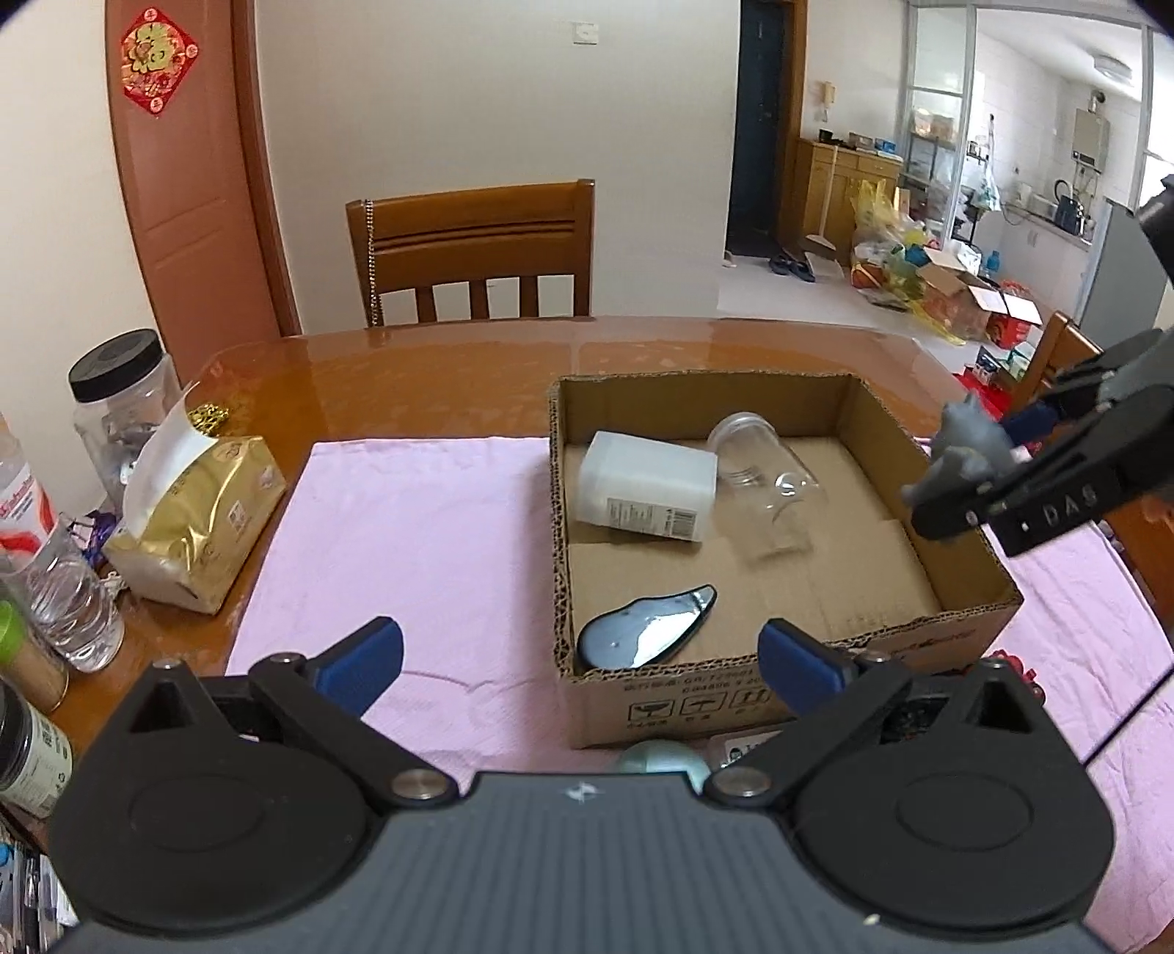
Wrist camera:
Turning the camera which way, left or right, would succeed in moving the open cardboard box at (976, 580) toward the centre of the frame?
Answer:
Right
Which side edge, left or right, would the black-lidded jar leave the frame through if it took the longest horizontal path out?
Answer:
Right
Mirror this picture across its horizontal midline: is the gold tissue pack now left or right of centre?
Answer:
Left
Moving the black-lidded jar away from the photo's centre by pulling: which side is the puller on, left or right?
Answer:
Left
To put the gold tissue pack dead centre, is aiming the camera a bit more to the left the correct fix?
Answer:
Yes
